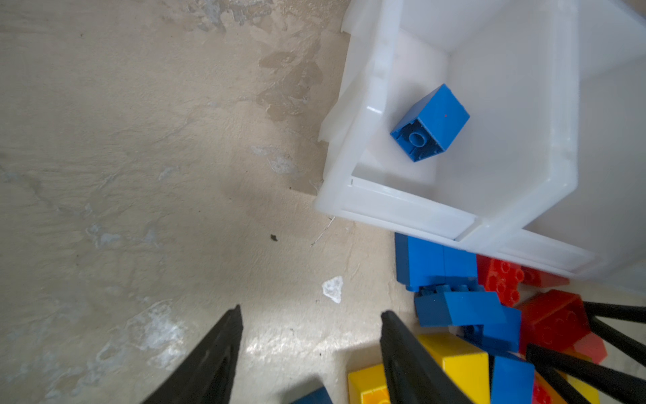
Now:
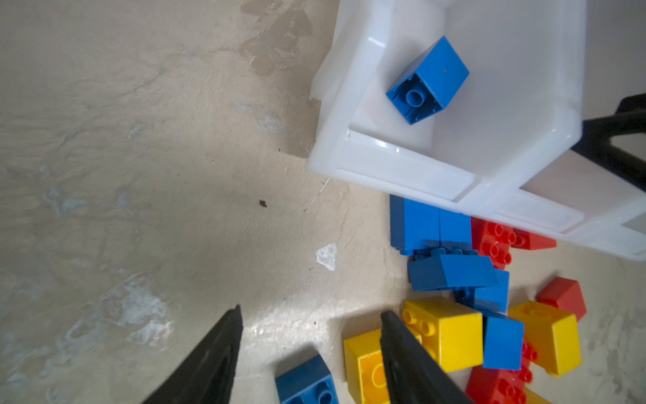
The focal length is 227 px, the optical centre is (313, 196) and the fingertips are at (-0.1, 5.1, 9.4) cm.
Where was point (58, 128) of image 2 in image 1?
[101, 172]
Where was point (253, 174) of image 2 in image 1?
[265, 211]
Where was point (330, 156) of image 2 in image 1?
[336, 199]
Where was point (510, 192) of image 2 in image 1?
[512, 232]
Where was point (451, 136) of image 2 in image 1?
[454, 176]
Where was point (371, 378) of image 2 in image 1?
out of view
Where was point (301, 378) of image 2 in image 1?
out of view
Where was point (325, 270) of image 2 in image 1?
[331, 303]
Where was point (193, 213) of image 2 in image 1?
[211, 246]
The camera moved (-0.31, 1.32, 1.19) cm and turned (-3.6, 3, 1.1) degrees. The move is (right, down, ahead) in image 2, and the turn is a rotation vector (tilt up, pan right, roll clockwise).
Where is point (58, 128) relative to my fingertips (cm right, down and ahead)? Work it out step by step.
In image 1: (101, 172)
Lens distortion: small
Without the rotation = (101, 172) rotated by (3.6, -3, -1.1) degrees = (75, 160)
Parallax in y = 160 - 128 = 32 px
Pixels from centre = 160 - 196 = -36 px
Depth = (focal length * move down - pixels from centre * move ahead) / parallax = (227 * 1.32 - (-36) * 1.19) / 32 = (299.64 - (-42.84)) / 32 = 342.48 / 32 = 10.7 cm
Right of the camera ≈ -12.1 cm
Down from the camera ≈ -3.0 cm
From the fingertips = (right, down, depth) - fingertips = (-12.1, -3.0, 10.7) - (-0.1, 5.1, 9.4) = (-12.0, -8.1, 1.3) cm
Between the fingers? no
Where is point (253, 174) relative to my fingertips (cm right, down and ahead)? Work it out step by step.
In image 1: (265, 211)
Lens distortion: small, but non-square pixels can throw off triangulation
Estimated depth ≈ 14.4 cm
Right of the camera = (x - centre x) * depth / focal length = (253 - 313) * 14.4 / 227 = -3.8 cm
Down from the camera = (y - centre y) * depth / focal length = (174 - 196) * 14.4 / 227 = -1.4 cm
From the fingertips = (right, down, depth) - fingertips = (-3.8, -1.4, 14.4) - (-0.1, 5.1, 9.4) = (-3.7, -6.5, 5.0) cm
Between the fingers? no
